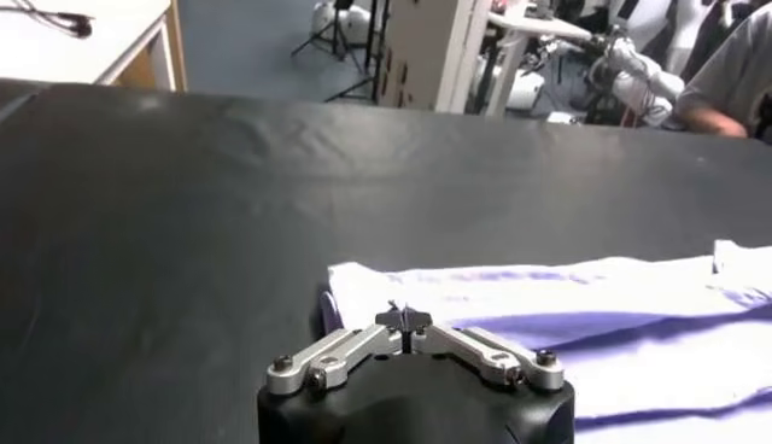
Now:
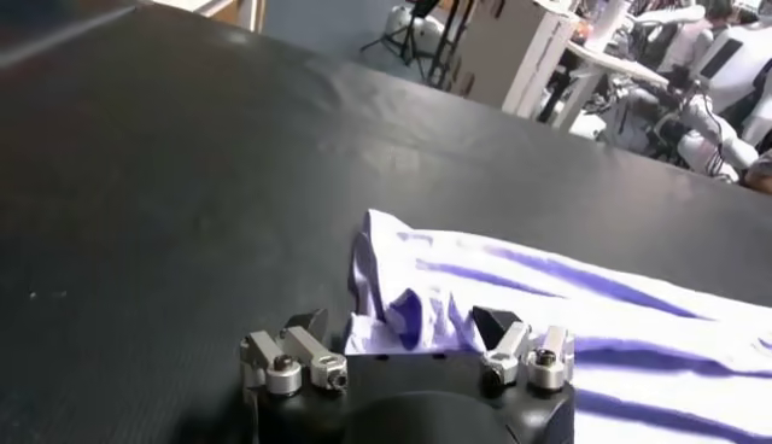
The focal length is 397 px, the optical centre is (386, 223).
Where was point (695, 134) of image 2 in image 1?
[624, 76]
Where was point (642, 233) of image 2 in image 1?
[584, 209]
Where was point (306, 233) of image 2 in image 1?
[256, 311]
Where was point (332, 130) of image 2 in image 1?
[265, 185]
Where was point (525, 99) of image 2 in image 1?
[460, 79]
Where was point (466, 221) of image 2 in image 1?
[413, 248]
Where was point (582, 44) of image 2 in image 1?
[502, 12]
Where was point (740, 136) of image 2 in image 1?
[664, 69]
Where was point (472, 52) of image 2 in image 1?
[399, 40]
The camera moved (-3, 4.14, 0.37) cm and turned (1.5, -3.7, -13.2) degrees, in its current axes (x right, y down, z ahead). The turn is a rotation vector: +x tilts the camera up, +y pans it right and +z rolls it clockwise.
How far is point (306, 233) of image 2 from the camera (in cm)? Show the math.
Match in image 1: (256, 311)
Lens distortion: small
Without the rotation = (256, 311) rotated by (-1.5, 3.7, 13.2) degrees = (266, 291)
Parallax in y = 291 - 233 = 58 px
Pixels from centre = 291 - 223 = 68 px
Depth = (focal length * move down - pixels from centre * move ahead) / parallax = (397 * 4.14 - 68 * 0.37) / 58 = (1643.58 - 25.16) / 58 = 1618.42 / 58 = 27.9 cm
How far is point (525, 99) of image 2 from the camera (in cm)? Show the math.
Match in image 1: (460, 79)
Lens distortion: small
Without the rotation = (460, 79) rotated by (-1.5, 3.7, 13.2) degrees = (516, 112)
Parallax in y = 112 - 99 = 13 px
Pixels from centre = 112 - 223 = -111 px
Depth = (focal length * move down - pixels from centre * move ahead) / parallax = (397 * 4.14 - (-111) * 0.37) / 13 = (1643.58 - (-41.07)) / 13 = 1684.65 / 13 = 129.6 cm
